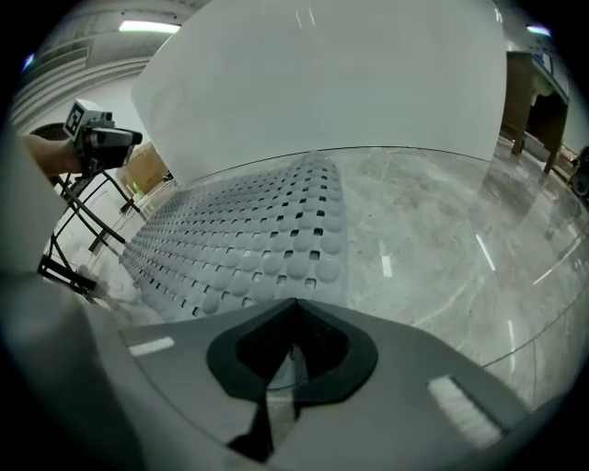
Looking at this photo, what's the depth of the surface at 340,169 in cm? Round it. Spell it out.
Twenty-seven centimetres
Find out if the surface at 192,256 is farther than 40 centimetres from the camera
No
Please tell me the depth of the surface at 249,215 as seen from the camera. Measure in cm. Round it. Spell it out.
Twenty-one centimetres
What is the distance between the camera and the surface at 182,250 in cm? Round it. Spell it out.
Twenty centimetres
